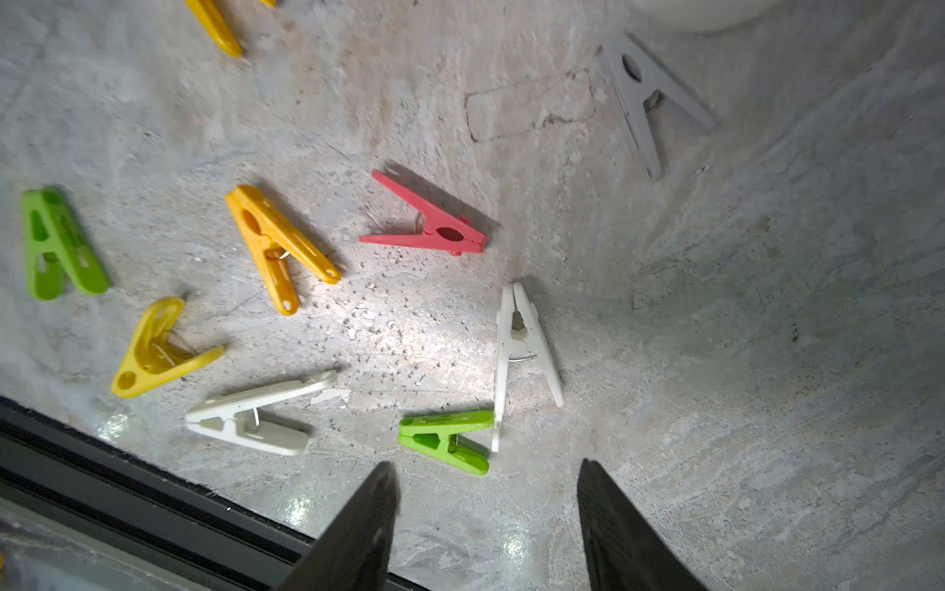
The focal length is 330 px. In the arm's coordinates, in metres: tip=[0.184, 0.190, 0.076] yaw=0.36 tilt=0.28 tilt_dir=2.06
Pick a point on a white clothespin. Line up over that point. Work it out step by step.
White clothespin: pixel (519, 345)
Going straight down, the gripper lands at: (487, 368)
Offset right in the image ≈ 0.016 m
Offset up in the image ≈ 0.013 m
Image right, in the arm's axes = (cos(yaw), sin(yaw)) = (cos(0.36), sin(0.36)) = (0.936, 0.352)
Image up, in the arm's axes = (-sin(yaw), cos(yaw)) = (-0.352, 0.936)
Move = offset right × image right + offset up × image up = 0.016 × (0.936, 0.352) + 0.013 × (-0.352, 0.936) = (0.010, 0.018) m
Target = tip + move = (0.184, 0.190) + (0.010, 0.018) = (0.194, 0.208) m
Distance to move = √(0.010² + 0.018²) = 0.021 m
Already lined up (within 0.02 m)? 0.021 ≥ 0.02, so no
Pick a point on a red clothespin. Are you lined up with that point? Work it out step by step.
Red clothespin: pixel (448, 232)
Going straight down, the gripper lands at: (487, 368)
Offset right in the image ≈ -0.018 m
Offset up in the image ≈ 0.065 m
Image right, in the arm's axes = (cos(yaw), sin(yaw)) = (cos(0.36), sin(0.36)) = (0.936, 0.352)
Image up, in the arm's axes = (-sin(yaw), cos(yaw)) = (-0.352, 0.936)
Move = offset right × image right + offset up × image up = -0.018 × (0.936, 0.352) + 0.065 × (-0.352, 0.936) = (-0.040, 0.055) m
Target = tip + move = (0.184, 0.190) + (-0.040, 0.055) = (0.144, 0.245) m
Distance to move = √((-0.040)² + 0.055²) = 0.068 m
Lined up (within 0.02 m)? 0.068 ≥ 0.02, so no
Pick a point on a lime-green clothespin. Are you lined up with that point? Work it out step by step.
Lime-green clothespin: pixel (428, 434)
Going straight down, the gripper lands at: (487, 368)
Offset right in the image ≈ -0.031 m
Offset up in the image ≈ -0.033 m
Image right, in the arm's axes = (cos(yaw), sin(yaw)) = (cos(0.36), sin(0.36)) = (0.936, 0.352)
Image up, in the arm's axes = (-sin(yaw), cos(yaw)) = (-0.352, 0.936)
Move = offset right × image right + offset up × image up = -0.031 × (0.936, 0.352) + (-0.033) × (-0.352, 0.936) = (-0.017, -0.042) m
Target = tip + move = (0.184, 0.190) + (-0.017, -0.042) = (0.167, 0.148) m
Distance to move = √((-0.017)² + (-0.042)²) = 0.045 m
Lined up (within 0.02 m)? 0.045 ≥ 0.02, so no
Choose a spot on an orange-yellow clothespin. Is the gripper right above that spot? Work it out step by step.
Orange-yellow clothespin: pixel (273, 239)
Going straight down, the gripper lands at: (487, 368)
Offset right in the image ≈ -0.095 m
Offset up in the image ≈ 0.062 m
Image right, in the arm's axes = (cos(yaw), sin(yaw)) = (cos(0.36), sin(0.36)) = (0.936, 0.352)
Image up, in the arm's axes = (-sin(yaw), cos(yaw)) = (-0.352, 0.936)
Move = offset right × image right + offset up × image up = -0.095 × (0.936, 0.352) + 0.062 × (-0.352, 0.936) = (-0.111, 0.025) m
Target = tip + move = (0.184, 0.190) + (-0.111, 0.025) = (0.073, 0.215) m
Distance to move = √((-0.111)² + 0.025²) = 0.114 m
Lined up (within 0.02 m)? 0.114 ≥ 0.02, so no
